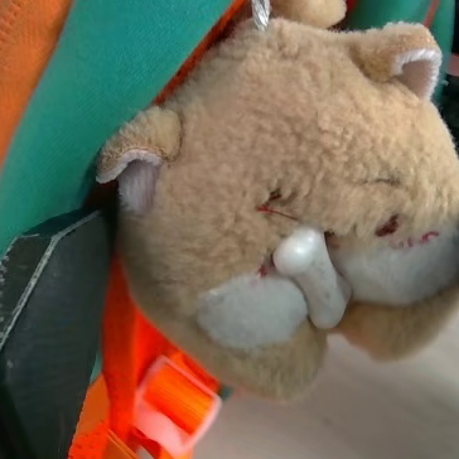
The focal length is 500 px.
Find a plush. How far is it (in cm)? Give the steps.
Location: (307, 199)
Endpoints: (175, 343), (440, 53)
Size in pixels = √((440 − 175)² + (343 − 53)²) = 393 px
Real size ≈ 7.5 cm
Depth = focal length × real size ÷ size in pixels = 500 × 7.5 ÷ 393 = 9.5 cm
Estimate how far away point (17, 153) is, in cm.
8.2
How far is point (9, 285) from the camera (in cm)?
6.5
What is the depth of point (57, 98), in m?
0.081
